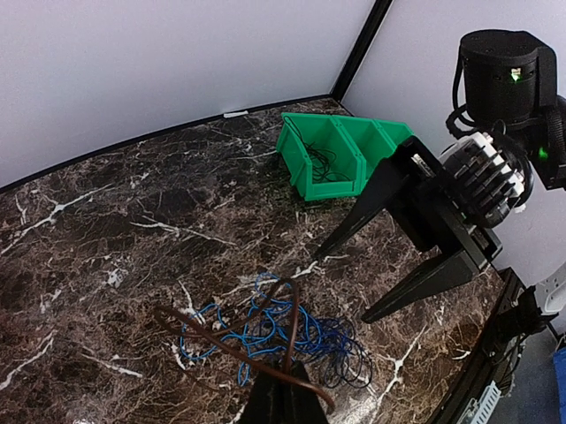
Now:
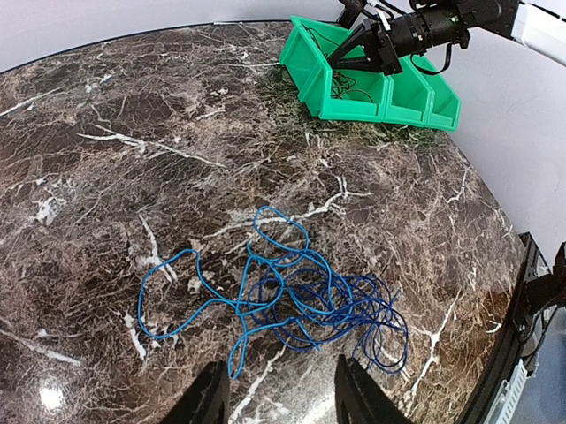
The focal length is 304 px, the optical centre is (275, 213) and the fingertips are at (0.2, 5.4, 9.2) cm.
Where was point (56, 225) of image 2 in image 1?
[122, 288]
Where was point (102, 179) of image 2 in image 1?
[151, 256]
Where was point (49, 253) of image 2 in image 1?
[118, 306]
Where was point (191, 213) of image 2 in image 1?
[213, 279]
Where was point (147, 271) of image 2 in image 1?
[186, 317]
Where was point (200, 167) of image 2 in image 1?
[218, 246]
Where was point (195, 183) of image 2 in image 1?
[216, 257]
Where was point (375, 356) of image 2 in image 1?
[344, 375]
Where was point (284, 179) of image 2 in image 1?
[278, 251]
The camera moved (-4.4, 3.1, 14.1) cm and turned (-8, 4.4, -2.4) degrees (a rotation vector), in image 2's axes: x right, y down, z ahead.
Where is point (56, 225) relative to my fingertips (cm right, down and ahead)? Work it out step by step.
Same point in image 1: (122, 288)
Lens distortion: too large to triangulate
Depth by eye ≈ 22.6 cm
Right of the camera ≈ -19.9 cm
Down from the camera ≈ 1.1 cm
Offset = (right, down, depth) − fingertips = (-19.9, 1.1, 22.6) − (0.2, 5.4, 9.2) = (-20.1, -4.3, 13.4) cm
Between the fingers? no
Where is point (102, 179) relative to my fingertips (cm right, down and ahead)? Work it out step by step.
Same point in image 1: (151, 256)
Lens distortion: too large to triangulate
Depth by eye ≈ 26.3 cm
Right of the camera ≈ -17.0 cm
Down from the camera ≈ -3.3 cm
Offset = (right, down, depth) − fingertips = (-17.0, -3.3, 26.3) − (0.2, 5.4, 9.2) = (-17.2, -8.7, 17.1) cm
Between the fingers? no
